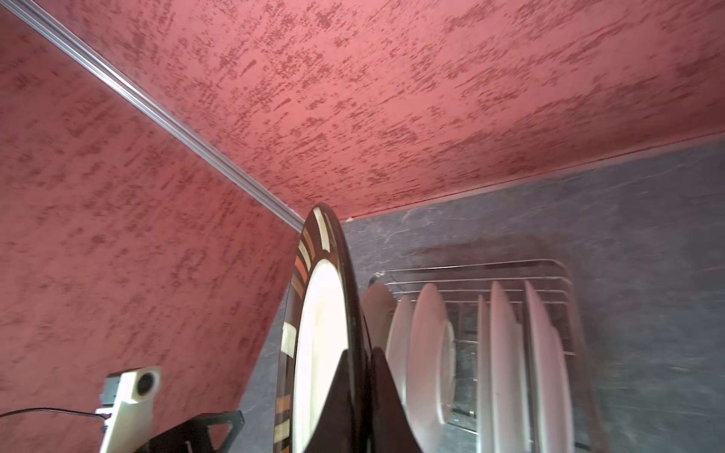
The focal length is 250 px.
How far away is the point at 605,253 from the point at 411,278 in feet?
1.063

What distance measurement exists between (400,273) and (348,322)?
52.9cm

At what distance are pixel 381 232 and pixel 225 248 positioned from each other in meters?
0.485

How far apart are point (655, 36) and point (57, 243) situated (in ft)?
3.496

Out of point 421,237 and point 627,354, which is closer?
point 627,354

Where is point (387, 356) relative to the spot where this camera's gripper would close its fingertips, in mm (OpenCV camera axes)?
(36, 103, 211)

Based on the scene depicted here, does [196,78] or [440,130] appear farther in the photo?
[196,78]

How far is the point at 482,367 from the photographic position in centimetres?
24.2

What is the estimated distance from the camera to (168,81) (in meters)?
0.607

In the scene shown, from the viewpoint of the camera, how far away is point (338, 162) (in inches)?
26.32

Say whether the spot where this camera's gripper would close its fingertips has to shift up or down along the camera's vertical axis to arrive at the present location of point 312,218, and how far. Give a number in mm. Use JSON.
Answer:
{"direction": "up", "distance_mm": 52}

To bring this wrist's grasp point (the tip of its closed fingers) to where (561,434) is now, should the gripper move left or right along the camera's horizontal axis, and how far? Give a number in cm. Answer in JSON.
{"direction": "right", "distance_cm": 15.3}

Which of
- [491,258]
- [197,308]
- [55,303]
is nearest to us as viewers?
[491,258]

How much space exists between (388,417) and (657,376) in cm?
42.1

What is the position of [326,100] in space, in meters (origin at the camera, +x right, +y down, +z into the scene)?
(-0.065, -0.230, 0.525)

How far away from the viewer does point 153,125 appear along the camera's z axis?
69.6 centimetres

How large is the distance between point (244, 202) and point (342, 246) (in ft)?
2.757

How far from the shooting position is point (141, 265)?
636 millimetres

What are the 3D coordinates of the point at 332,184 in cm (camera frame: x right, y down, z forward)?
(-7.7, -9.8, 75.6)

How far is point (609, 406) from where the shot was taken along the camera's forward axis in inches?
11.85

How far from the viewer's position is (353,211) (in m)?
0.847

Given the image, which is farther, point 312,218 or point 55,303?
point 55,303

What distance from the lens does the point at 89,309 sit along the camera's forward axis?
0.558 m

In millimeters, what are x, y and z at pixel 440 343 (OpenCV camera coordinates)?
(98, 137, 302)

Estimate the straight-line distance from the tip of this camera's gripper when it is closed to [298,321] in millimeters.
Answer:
150

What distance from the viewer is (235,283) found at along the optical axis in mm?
800

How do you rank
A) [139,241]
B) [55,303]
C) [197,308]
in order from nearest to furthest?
[55,303], [139,241], [197,308]
